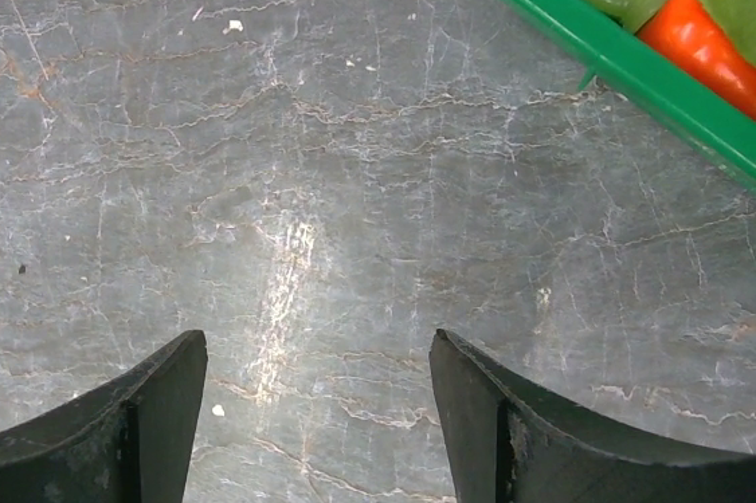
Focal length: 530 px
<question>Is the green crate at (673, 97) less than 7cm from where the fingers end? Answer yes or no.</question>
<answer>no</answer>
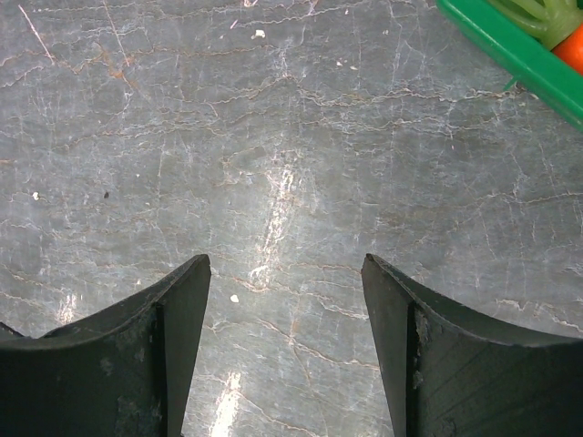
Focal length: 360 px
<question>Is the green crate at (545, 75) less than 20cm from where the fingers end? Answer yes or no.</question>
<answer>yes</answer>
